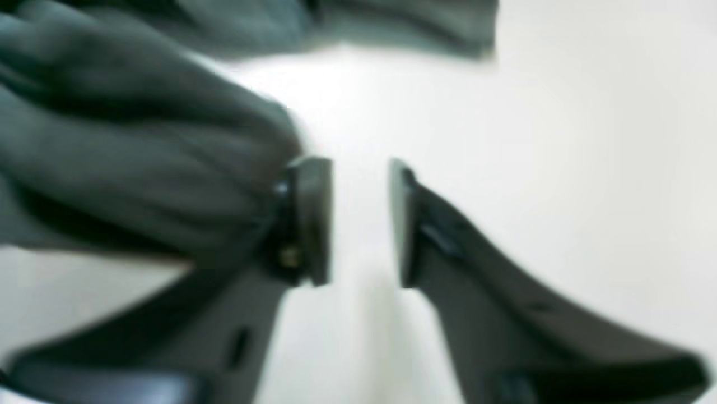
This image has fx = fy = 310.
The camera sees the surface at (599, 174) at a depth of 159 millimetres.
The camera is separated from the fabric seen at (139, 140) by 153 millimetres.
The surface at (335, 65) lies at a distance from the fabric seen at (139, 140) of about 109 millimetres.
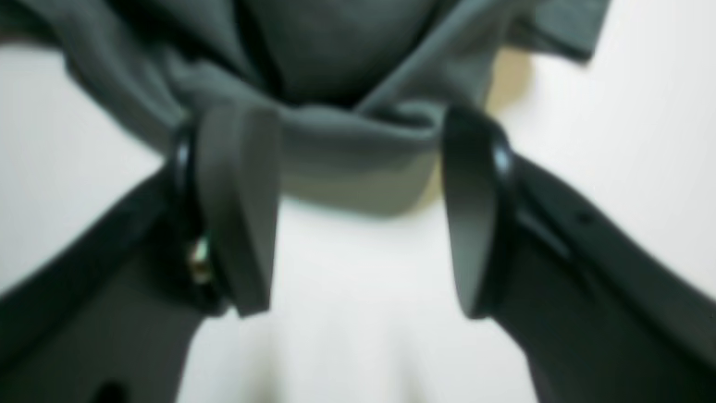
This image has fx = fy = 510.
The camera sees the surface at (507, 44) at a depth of 219 millimetres.
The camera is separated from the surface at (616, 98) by 213 millimetres.
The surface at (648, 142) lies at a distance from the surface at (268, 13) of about 161 millimetres.
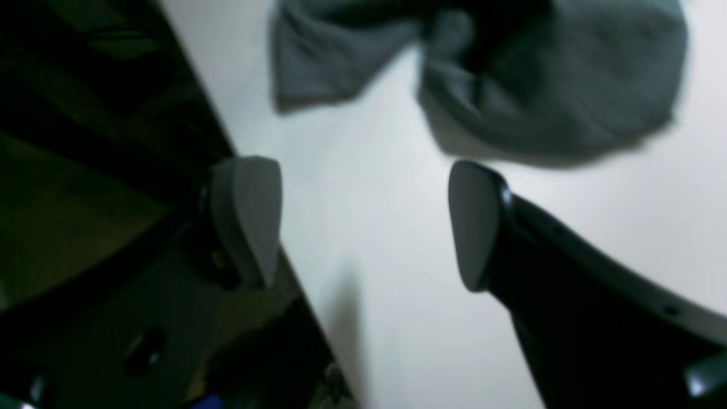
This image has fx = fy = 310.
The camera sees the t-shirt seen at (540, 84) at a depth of 175 millimetres.
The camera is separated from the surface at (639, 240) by 178 millimetres.
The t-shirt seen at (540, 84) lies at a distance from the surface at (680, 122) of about 96 millimetres.
